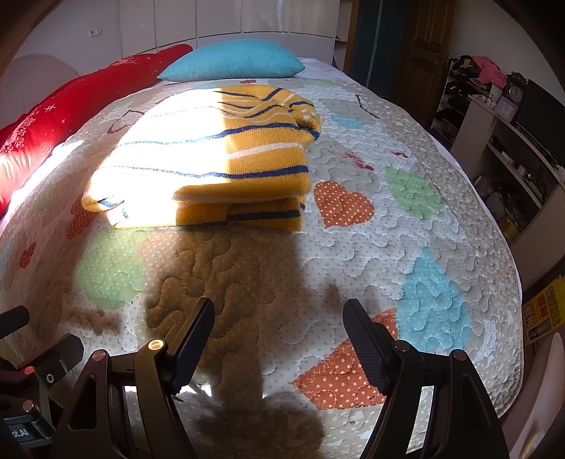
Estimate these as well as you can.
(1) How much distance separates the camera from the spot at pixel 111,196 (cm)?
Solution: 13.5cm
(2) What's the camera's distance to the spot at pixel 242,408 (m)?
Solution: 0.099m
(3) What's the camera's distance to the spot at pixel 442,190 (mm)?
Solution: 218mm
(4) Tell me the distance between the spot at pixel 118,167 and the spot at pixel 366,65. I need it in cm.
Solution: 333.7cm
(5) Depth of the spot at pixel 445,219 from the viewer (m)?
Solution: 0.185m
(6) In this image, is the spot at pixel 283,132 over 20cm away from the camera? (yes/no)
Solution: No
